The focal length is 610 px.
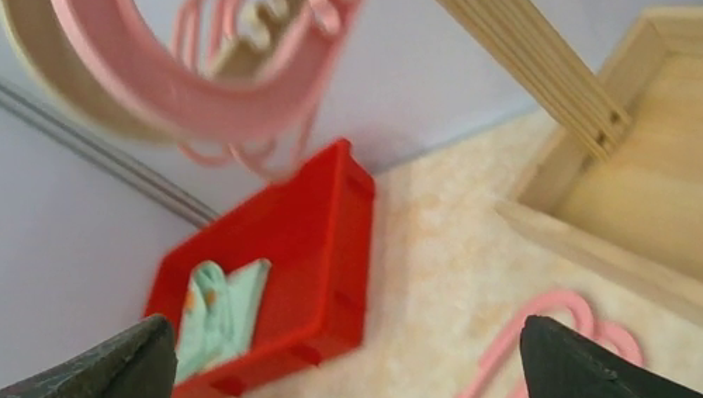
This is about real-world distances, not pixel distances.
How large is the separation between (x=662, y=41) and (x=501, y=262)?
0.832ft

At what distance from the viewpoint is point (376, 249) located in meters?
0.74

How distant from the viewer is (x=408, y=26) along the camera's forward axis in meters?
0.67

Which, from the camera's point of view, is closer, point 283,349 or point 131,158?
point 283,349

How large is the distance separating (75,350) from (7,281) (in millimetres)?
135

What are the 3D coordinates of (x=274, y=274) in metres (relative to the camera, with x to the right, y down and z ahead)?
(-0.110, 0.110, 0.876)

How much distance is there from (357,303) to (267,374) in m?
0.15

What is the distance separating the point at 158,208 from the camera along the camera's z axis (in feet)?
3.44

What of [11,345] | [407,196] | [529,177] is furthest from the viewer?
[11,345]

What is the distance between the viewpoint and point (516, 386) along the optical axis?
49.6cm

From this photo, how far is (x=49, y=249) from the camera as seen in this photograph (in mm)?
903

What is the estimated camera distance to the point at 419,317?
2.053ft

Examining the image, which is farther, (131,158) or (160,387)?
(131,158)

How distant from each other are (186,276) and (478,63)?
59.8cm

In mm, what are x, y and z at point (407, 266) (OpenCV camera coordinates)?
(63, 77, 686)

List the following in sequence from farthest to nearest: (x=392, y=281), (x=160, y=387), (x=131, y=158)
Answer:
1. (x=131, y=158)
2. (x=392, y=281)
3. (x=160, y=387)

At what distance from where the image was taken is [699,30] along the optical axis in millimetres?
523

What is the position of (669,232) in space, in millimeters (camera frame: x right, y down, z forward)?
(252, 27, 471)

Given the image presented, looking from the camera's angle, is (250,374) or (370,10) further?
(250,374)

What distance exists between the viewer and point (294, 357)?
67.7 centimetres

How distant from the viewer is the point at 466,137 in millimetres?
742

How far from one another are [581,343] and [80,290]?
0.93 meters

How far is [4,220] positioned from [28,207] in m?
0.04
